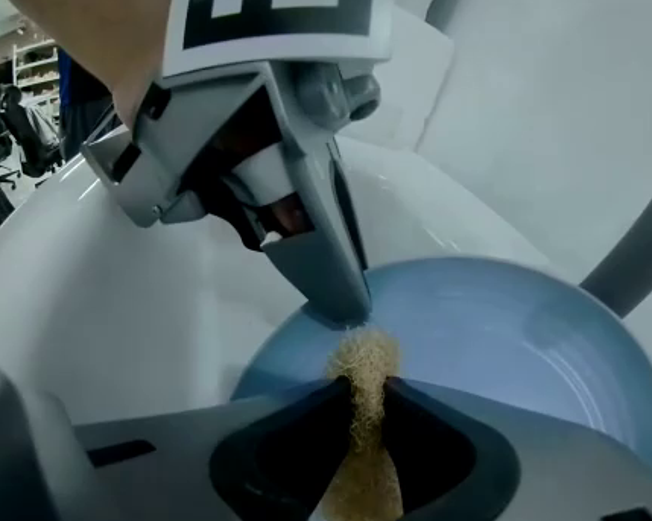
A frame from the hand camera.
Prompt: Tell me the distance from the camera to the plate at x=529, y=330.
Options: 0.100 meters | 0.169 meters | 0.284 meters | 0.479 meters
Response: 0.100 meters

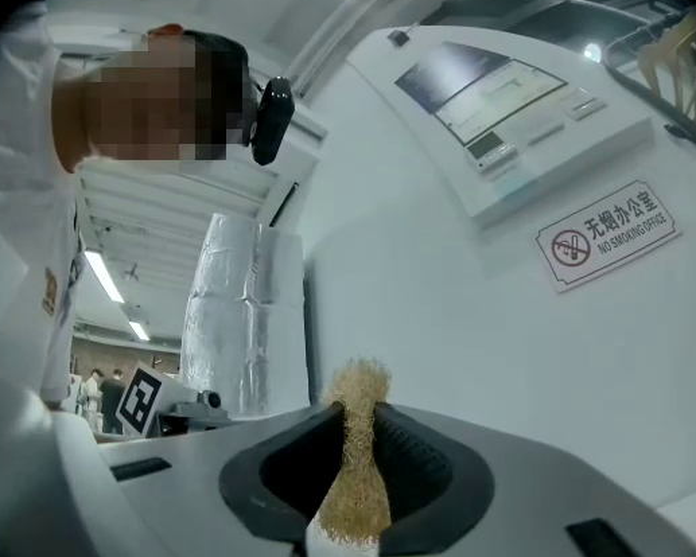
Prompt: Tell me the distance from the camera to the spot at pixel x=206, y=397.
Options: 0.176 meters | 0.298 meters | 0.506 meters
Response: 0.176 meters

